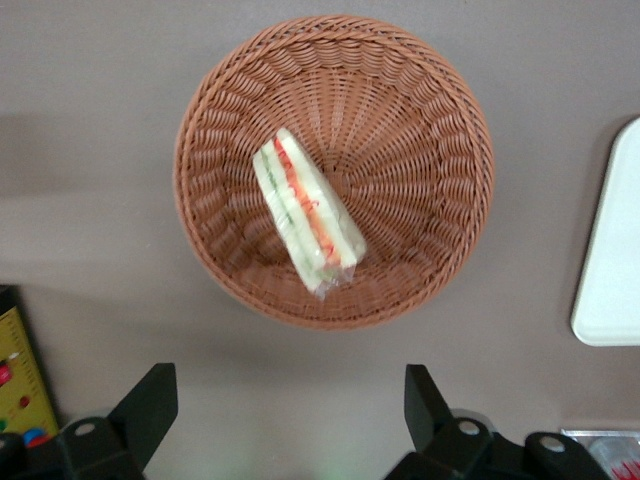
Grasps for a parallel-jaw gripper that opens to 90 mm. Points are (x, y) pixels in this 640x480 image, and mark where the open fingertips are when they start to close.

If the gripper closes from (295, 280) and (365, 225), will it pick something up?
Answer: Yes

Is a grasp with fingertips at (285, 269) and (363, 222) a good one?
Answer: Yes

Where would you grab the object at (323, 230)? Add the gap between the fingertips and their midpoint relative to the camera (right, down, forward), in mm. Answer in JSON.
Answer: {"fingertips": [[273, 256], [356, 209]], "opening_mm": 83, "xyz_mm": [-8, -10, 329]}

